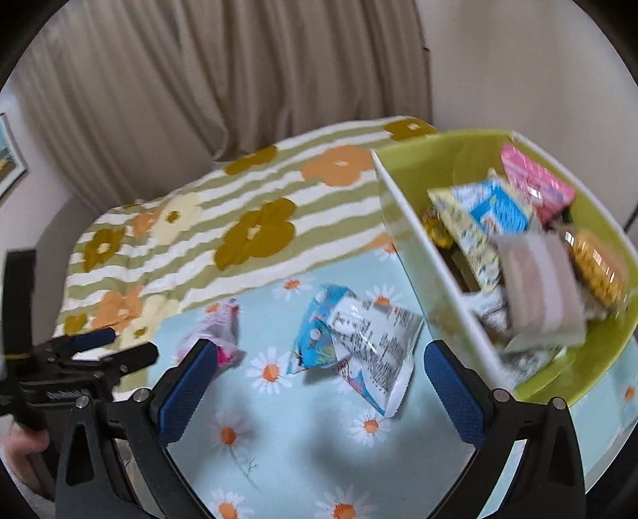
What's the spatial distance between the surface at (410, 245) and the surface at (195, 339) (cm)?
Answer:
That's roughly 25.3 centimetres.
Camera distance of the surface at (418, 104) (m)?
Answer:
The camera is 1.048 metres from the surface at (418, 104).
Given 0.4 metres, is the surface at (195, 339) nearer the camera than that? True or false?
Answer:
True
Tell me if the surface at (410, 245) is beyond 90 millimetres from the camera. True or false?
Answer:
True
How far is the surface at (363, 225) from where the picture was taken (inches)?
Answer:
It's roughly 24.5 inches from the lens.
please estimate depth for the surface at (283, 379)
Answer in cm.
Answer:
Roughly 25.3 centimetres.
